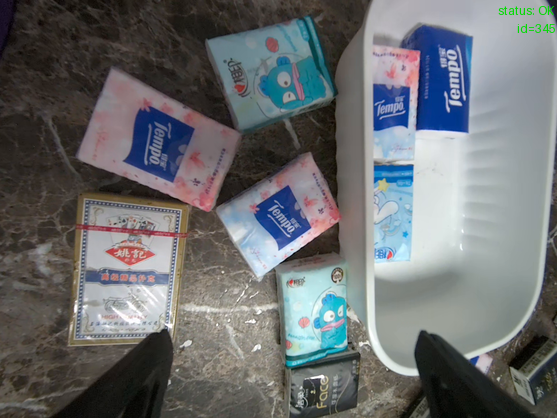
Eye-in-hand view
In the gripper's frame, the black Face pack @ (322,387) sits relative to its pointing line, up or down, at 5 inches down.
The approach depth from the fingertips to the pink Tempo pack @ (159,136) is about 3 inches.
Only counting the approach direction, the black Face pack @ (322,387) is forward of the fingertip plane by 2 inches.
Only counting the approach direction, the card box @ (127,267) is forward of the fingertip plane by 2 inches.
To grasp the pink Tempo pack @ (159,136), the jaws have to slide left.
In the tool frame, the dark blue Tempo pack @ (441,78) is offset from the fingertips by 4 inches right, 3 inches up and 6 inches forward.
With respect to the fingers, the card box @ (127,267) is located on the left.
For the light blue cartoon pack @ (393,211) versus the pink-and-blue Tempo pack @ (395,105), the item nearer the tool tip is the light blue cartoon pack.
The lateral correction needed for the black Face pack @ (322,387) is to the right.
